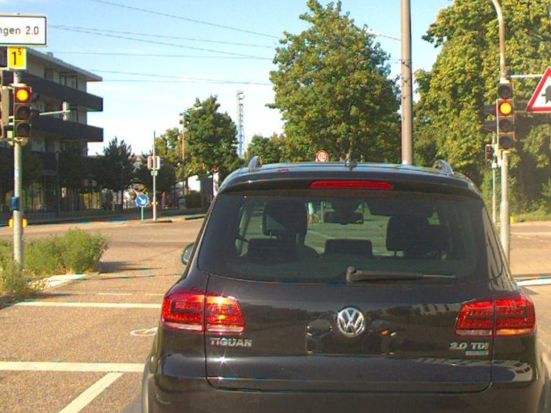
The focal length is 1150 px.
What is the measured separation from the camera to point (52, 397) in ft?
29.0

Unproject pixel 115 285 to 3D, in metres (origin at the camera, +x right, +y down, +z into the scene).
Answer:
(-2.62, 1.24, 19.22)

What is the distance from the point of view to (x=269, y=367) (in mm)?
4623

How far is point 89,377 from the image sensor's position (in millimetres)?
9724

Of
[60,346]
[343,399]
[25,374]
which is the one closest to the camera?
[343,399]

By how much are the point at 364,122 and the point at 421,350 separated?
63071 millimetres

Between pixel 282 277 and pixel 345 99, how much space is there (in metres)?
62.7

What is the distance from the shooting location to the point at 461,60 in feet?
159

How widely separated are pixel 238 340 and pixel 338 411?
1.63 feet

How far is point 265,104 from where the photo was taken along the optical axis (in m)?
70.0

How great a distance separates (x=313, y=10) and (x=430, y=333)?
6566 centimetres

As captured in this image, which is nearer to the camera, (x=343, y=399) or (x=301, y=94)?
(x=343, y=399)

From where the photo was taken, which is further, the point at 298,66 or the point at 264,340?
the point at 298,66

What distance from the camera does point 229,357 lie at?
4.76 m

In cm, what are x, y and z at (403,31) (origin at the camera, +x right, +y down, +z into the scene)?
(576, -752, 5130)

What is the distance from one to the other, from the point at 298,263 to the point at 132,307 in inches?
438

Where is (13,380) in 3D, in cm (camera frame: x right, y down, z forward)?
(-211, 134, 954)

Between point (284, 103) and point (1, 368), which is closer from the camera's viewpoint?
point (1, 368)

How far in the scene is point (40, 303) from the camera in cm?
1599

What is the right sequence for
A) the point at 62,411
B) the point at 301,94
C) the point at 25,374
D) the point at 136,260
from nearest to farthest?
the point at 62,411
the point at 25,374
the point at 136,260
the point at 301,94

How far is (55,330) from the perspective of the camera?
1298cm

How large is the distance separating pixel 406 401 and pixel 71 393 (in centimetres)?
476

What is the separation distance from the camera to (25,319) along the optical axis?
14.1 meters
